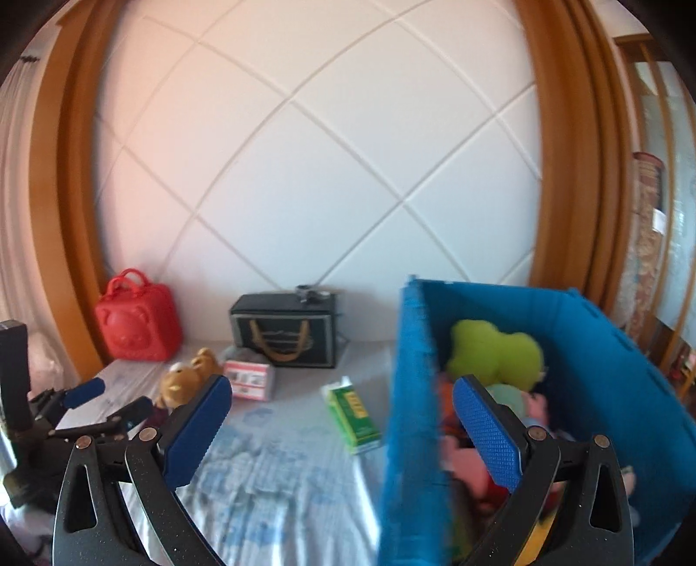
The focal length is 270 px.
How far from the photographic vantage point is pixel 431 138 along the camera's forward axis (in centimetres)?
59.9

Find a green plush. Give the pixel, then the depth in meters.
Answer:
(496, 350), 0.424 meters

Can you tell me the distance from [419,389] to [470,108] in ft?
2.459

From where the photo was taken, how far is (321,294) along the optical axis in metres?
0.707

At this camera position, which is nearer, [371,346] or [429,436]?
[429,436]

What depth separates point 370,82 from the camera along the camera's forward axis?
1.754ft

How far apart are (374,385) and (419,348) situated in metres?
0.394

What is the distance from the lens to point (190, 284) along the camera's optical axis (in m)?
0.755

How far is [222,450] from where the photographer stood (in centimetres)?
45.6

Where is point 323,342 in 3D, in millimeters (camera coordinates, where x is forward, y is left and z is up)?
(686, 51, -117)

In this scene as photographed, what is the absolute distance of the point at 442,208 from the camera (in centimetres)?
67.9

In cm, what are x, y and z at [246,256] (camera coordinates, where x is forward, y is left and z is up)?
(72.6, 27.6, 11.7)

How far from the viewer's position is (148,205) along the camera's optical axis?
645 mm

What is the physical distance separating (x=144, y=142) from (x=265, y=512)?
100.7 centimetres

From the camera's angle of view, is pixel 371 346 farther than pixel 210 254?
Yes

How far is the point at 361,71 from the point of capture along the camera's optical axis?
0.519m

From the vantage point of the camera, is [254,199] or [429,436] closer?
[429,436]

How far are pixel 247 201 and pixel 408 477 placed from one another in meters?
0.709
